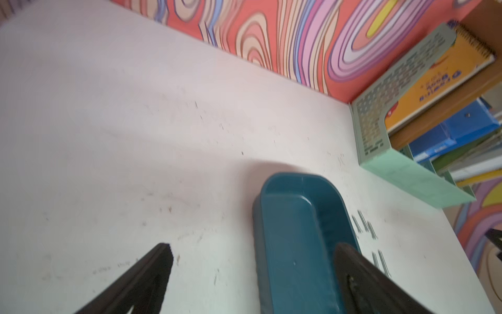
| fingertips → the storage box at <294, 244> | 24 cm |
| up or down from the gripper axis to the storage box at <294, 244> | down |
